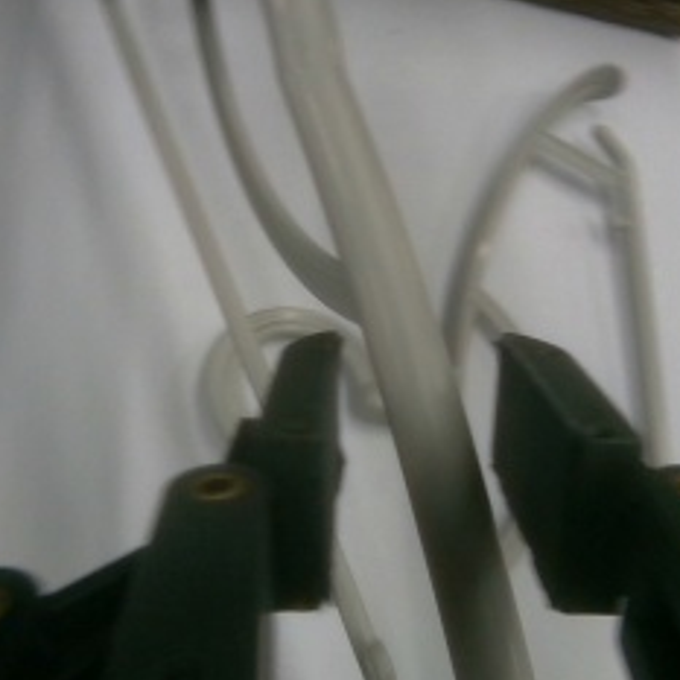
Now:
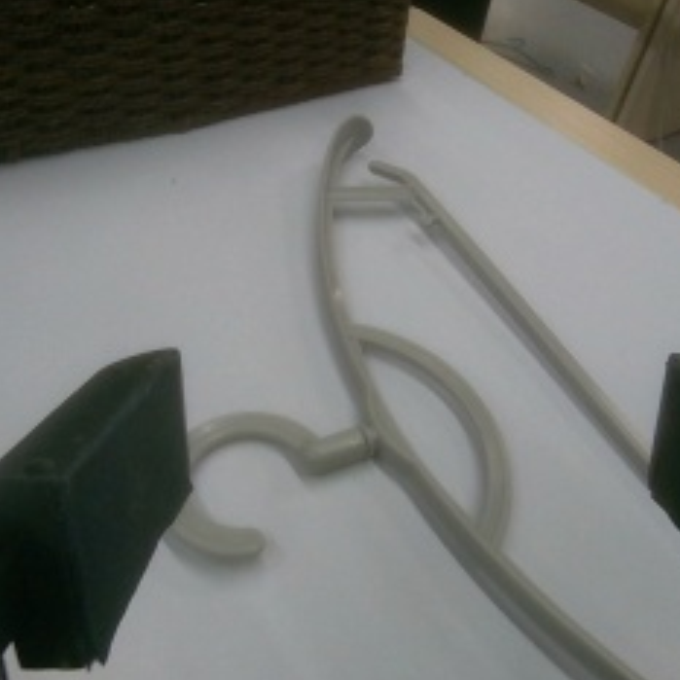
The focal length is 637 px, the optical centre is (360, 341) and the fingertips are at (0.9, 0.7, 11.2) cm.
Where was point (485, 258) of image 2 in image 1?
[648, 293]
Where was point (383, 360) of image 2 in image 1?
[486, 340]
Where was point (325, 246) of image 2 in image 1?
[501, 189]
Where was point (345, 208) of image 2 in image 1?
[543, 160]
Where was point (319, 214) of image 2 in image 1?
[514, 151]
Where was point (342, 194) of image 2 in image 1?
[550, 143]
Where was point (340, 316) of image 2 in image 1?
[473, 274]
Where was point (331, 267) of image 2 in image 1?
[493, 215]
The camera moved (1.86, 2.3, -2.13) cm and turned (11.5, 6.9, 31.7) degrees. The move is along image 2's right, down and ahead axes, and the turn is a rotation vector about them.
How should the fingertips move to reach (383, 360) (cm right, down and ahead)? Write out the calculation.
Same point in image 1: (486, 340)
Lens distortion: small
Without the rotation = (486, 340) rotated by (-11.5, -6.9, -31.7) degrees = (428, 416)
Shift in y = 416 - 360 = 56 px
Pixels from centre = 416 - 341 = 75 px
Depth = (focal length * move down - pixels from centre * move ahead) / shift = (637 * 2.3 - 75 * (-2.13)) / 56 = (1465.1 - (-159.75)) / 56 = 1624.85 / 56 = 29.0 cm
Right of the camera = (x - centre x) * depth / focal length = (383 - 360) * 29.0 / 637 = 1.0 cm
Down from the camera = (y - centre y) * depth / focal length = (360 - 341) * 29.0 / 637 = 0.9 cm
Offset = (right, down, depth) - fingertips = (1.0, 0.9, 29.0) - (0.9, 0.7, 11.2) = (0.1, 0.2, 17.8) cm
Would closing now pinch that exact spot? no
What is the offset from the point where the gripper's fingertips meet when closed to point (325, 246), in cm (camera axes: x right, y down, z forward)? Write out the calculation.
Same point in image 1: (501, 189)
Lens distortion: small
Without the rotation = (501, 189) rotated by (-11.5, -6.9, -31.7) degrees = (360, 286)
Shift in y = 286 - 246 = 40 px
Pixels from centre = 286 - 341 = -55 px
Depth = (focal length * move down - pixels from centre * move ahead) / shift = (637 * 2.3 - (-55) * (-2.13)) / 40 = (1465.1 - 117.15) / 40 = 1347.95 / 40 = 33.7 cm
Right of the camera = (x - centre x) * depth / focal length = (325 - 360) * 33.7 / 637 = -1.9 cm
Down from the camera = (y - centre y) * depth / focal length = (246 - 341) * 33.7 / 637 = -5.0 cm
Offset = (right, down, depth) - fingertips = (-1.9, -5.0, 33.7) - (0.9, 0.7, 11.2) = (-2.8, -5.7, 22.5) cm
Would closing now pinch that exact spot? no
